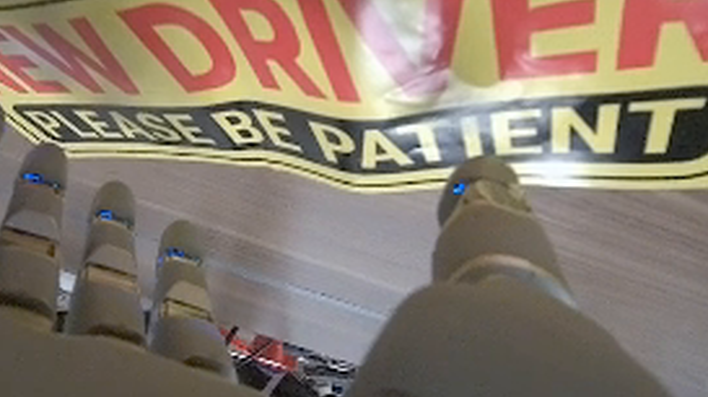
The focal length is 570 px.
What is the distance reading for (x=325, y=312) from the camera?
453 millimetres

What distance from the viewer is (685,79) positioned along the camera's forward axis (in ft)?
0.466

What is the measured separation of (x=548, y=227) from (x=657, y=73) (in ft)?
0.301

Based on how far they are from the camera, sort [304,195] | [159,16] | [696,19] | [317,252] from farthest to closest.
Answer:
[317,252] → [304,195] → [159,16] → [696,19]

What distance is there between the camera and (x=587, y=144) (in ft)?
0.558

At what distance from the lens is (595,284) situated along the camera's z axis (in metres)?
0.272

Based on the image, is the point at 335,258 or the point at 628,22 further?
the point at 335,258

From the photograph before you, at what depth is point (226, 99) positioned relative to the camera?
180 millimetres

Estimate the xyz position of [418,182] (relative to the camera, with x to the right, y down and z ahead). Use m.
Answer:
(0.020, -0.005, 0.205)

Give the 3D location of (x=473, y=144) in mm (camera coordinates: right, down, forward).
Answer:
(32, -15, 178)

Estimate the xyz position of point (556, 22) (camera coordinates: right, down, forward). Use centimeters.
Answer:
(4.0, -3.4, 13.0)

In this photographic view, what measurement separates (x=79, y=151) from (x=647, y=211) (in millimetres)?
220

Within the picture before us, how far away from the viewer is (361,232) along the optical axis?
27.1 cm

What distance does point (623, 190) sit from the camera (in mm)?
194

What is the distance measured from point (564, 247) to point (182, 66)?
0.159 m

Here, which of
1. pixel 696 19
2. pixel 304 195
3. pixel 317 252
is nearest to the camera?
pixel 696 19

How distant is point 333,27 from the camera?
0.456 ft

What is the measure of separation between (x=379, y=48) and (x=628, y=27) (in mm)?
50

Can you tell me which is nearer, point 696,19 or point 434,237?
point 696,19

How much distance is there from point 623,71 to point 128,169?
20.2 centimetres

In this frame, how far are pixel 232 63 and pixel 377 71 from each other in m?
0.042

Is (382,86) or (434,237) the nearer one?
(382,86)

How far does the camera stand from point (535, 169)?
18.7cm
